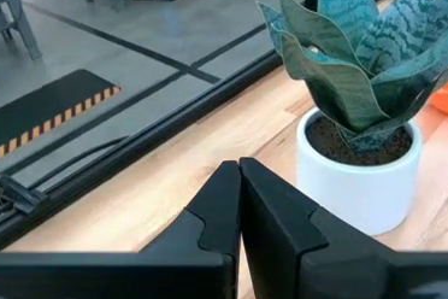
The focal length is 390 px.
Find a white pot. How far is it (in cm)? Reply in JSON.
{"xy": [366, 194], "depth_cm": 29.6}
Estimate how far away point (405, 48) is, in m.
0.268
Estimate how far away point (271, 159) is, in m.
0.414
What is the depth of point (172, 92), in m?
2.123
